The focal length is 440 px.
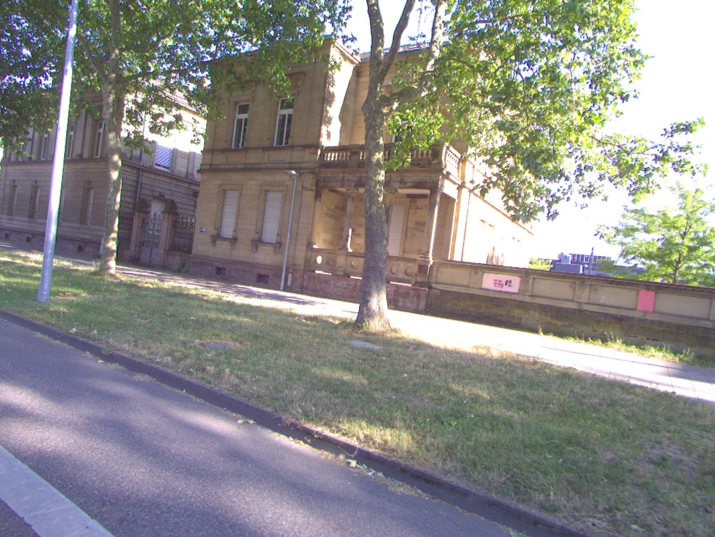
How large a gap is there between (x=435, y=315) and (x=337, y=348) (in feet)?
24.6

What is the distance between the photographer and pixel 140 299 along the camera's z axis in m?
10.3

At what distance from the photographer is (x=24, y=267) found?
1507 centimetres

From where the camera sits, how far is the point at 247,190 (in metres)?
19.2

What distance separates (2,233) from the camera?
107ft

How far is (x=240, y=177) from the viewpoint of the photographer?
766 inches

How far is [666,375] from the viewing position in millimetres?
7958

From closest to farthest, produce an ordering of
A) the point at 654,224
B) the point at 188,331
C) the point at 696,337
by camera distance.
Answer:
the point at 188,331
the point at 696,337
the point at 654,224

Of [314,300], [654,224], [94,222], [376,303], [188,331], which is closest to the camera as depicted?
[188,331]

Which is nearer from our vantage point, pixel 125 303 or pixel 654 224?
pixel 125 303

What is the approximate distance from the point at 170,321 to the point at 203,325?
2.02 feet

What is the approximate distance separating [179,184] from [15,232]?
13.3 meters

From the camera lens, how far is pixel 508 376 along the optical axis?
6696mm

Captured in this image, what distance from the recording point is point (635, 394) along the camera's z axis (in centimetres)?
628

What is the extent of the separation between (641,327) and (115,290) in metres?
13.5

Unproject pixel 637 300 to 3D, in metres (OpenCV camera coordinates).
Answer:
(7.35, 0.80, 11.40)

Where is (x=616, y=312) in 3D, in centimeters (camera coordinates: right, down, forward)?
(693, 113, 1159)

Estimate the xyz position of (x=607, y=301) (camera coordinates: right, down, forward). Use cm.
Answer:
(678, 86, 1177)

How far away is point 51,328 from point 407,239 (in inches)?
481

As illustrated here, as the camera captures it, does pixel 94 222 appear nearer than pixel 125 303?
No

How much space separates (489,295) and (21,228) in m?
32.6

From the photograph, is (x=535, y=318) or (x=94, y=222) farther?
(x=94, y=222)

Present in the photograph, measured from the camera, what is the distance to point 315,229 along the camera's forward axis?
17.3 meters
